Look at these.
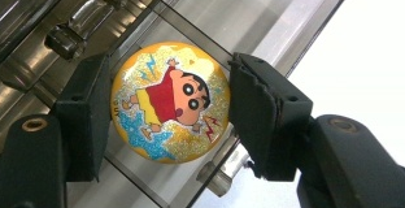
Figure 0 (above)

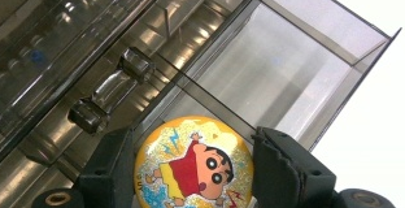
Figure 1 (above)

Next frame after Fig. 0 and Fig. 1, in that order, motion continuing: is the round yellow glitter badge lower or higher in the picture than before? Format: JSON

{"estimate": "lower"}

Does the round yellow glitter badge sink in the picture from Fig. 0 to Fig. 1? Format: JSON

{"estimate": "yes"}

